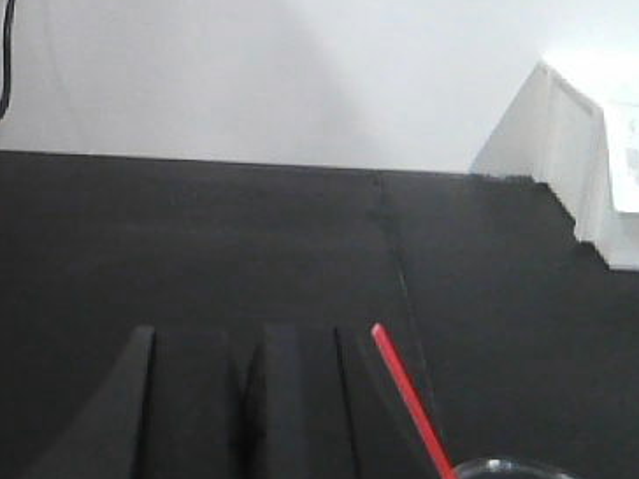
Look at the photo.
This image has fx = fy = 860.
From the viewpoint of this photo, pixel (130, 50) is seventy-nine centimetres away.
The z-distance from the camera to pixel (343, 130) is eighty-three centimetres.
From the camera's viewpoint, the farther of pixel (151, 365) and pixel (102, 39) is pixel (102, 39).
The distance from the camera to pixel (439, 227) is seventy-one centimetres.
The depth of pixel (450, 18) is seventy-nine centimetres.
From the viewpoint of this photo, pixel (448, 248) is sixty-seven centimetres away.
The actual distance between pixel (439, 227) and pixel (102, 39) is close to thirty-five centimetres.
